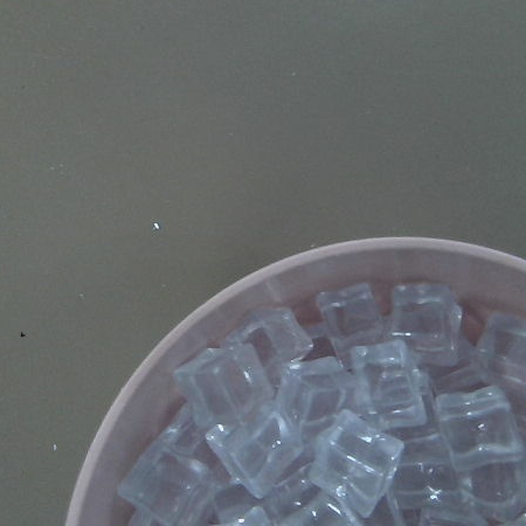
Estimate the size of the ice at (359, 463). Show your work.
Physical size ~ 2.9 cm
Endpoints: (318, 436), (390, 484)
Size in pixels = sqrt((390 - 318)**2 + (484 - 436)**2) = 87 px
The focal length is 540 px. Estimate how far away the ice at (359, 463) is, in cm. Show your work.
Distance from the camera = focal length * physical size / size in pixels = 540 * 2.9 / 87 = 18.0 cm
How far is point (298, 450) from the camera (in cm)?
18.8
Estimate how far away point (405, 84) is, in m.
0.275
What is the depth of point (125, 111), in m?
0.272
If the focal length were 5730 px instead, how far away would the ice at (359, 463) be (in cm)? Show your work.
Distance from the camera = focal length * physical size / size in pixels = 5730 * 2.9 / 87 = 191.0 cm
